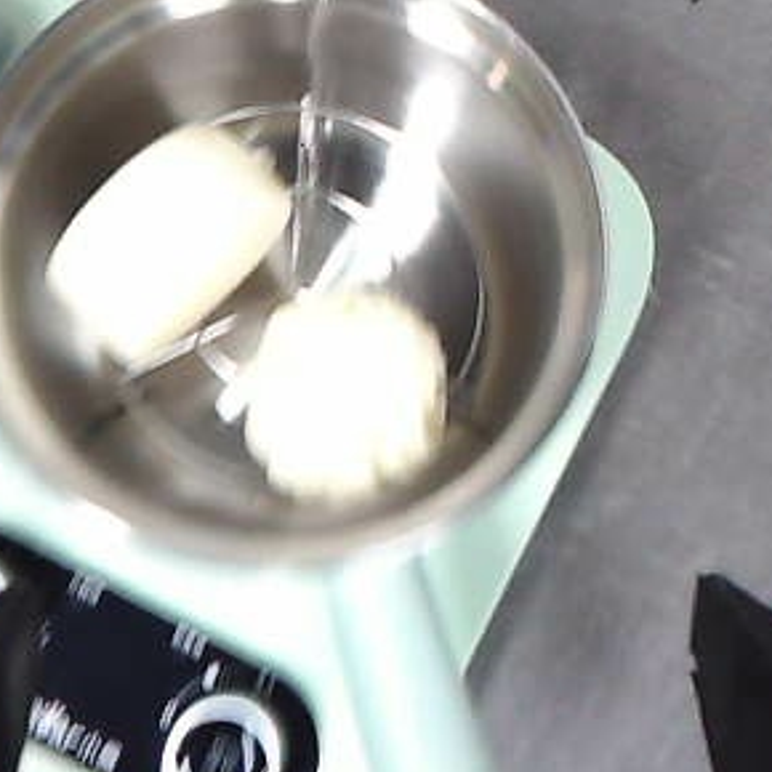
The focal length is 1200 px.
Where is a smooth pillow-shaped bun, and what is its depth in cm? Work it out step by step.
Pixel: (169, 243)
Opposite edges: (75, 331), (256, 150)
Apparent size = √((256 - 75)² + (331 - 150)²) = 256 px
Actual size ≈ 6.4 cm
Distance from the camera = focal length × actual size / apparent size = 1200 × 6.4 / 256 = 30.0 cm
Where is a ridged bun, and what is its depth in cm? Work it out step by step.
Pixel: (344, 395)
Opposite edges: (346, 291), (346, 499)
Apparent size = 499 - 291 = 208 px
Actual size ≈ 5.5 cm
Distance from the camera = focal length × actual size / apparent size = 1200 × 5.5 / 208 = 31.7 cm
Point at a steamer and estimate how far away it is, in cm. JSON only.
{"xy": [280, 243], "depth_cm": 31.4}
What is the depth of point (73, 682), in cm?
34.4
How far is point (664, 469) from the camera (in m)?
0.412
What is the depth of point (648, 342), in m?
0.419
